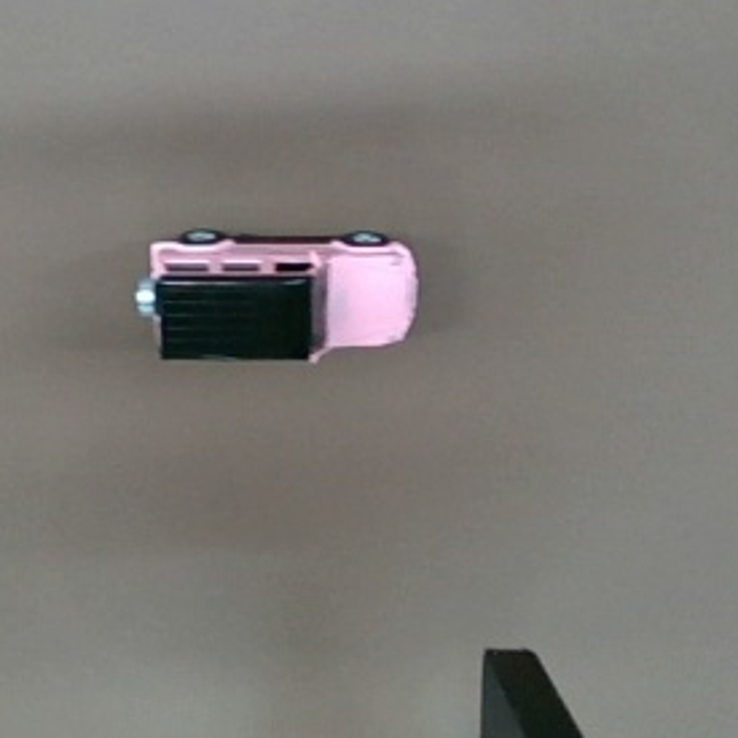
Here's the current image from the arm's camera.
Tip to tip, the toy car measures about 13.0 centimeters.
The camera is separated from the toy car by 47.2 centimeters.
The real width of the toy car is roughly 5.9 centimeters.
